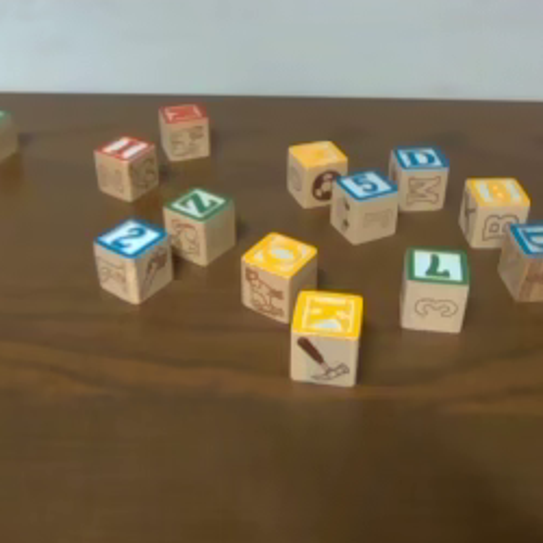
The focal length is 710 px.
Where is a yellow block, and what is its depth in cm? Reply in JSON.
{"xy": [329, 316], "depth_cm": 31.7}
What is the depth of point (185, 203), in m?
0.401
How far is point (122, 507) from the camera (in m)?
0.272
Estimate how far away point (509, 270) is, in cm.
37.6
